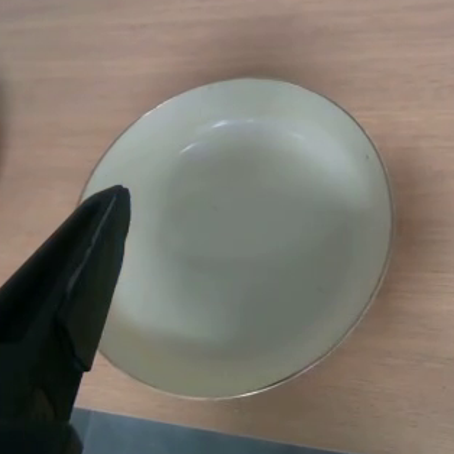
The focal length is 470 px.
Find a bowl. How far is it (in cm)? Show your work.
Position in the image: (247, 166)
Edge pixels: (224, 82), (259, 391)
Apparent size = sqrt((259 - 224)^2 + (391 - 82)^2) = 311 px
Real size ≈ 13.9 cm
Depth = focal length * real size / apparent size = 470 * 13.9 / 311 = 21.0 cm
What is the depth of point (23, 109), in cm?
28.7
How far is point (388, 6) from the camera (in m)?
0.25
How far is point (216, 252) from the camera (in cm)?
20.9
